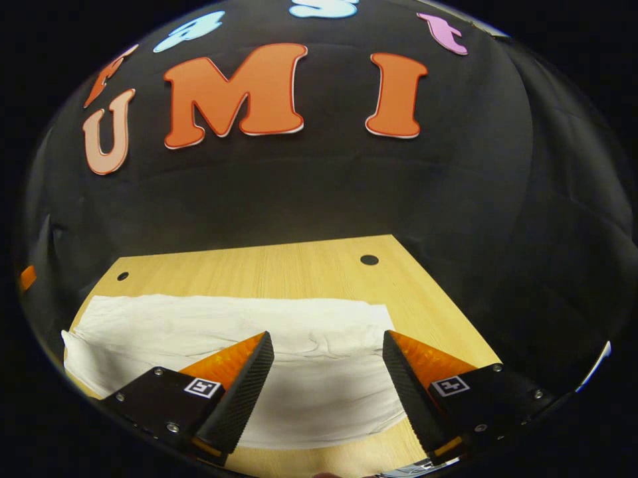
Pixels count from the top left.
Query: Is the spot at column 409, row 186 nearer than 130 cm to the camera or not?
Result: yes
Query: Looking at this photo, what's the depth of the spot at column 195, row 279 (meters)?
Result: 0.496 m
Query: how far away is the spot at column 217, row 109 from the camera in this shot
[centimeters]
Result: 37.4 cm
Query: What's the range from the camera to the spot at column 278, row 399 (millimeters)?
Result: 215 mm
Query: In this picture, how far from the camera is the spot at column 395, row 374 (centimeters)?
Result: 9.6 cm
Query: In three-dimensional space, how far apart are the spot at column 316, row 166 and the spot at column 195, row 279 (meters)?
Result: 0.469 m
